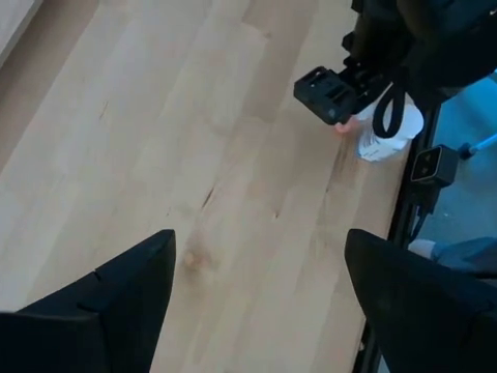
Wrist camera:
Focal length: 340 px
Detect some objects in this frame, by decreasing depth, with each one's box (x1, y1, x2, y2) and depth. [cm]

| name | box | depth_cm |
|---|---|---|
| white bottle | [356, 102, 423, 162] | 42.4 |
| black power outlet box | [411, 145, 460, 189] | 40.8 |

